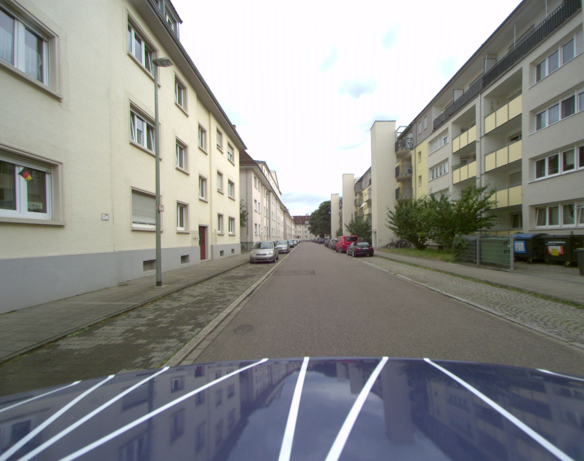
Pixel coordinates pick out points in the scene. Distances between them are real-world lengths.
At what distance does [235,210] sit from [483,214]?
1962 cm

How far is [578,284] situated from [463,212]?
7905 mm

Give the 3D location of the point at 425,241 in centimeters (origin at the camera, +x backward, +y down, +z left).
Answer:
(-2012, 104, -1198)

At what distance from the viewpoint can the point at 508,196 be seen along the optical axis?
1439 centimetres

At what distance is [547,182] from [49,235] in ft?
67.5

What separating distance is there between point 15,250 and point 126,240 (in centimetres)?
327

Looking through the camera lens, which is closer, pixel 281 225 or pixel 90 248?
pixel 90 248

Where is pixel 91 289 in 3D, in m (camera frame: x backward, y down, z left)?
(-6.69, 1.61, 5.44)

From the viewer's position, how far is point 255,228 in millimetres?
29779

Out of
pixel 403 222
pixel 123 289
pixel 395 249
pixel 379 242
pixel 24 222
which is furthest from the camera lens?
pixel 379 242

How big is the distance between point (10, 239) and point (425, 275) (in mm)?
12870

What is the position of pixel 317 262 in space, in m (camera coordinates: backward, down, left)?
(-16.26, 2.25, -1.84)

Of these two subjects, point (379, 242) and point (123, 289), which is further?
point (379, 242)

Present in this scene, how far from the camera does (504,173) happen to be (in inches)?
639

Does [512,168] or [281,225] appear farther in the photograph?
[281,225]

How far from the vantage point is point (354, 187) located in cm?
5313

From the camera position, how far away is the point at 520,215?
50.2ft

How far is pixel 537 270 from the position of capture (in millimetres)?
9349

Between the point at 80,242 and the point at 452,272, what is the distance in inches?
529

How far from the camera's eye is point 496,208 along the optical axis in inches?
560

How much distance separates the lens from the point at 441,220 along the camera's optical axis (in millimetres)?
15054

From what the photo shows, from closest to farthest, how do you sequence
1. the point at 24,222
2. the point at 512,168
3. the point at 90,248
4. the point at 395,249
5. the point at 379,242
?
the point at 24,222 < the point at 90,248 < the point at 512,168 < the point at 395,249 < the point at 379,242

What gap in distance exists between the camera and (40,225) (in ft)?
19.3
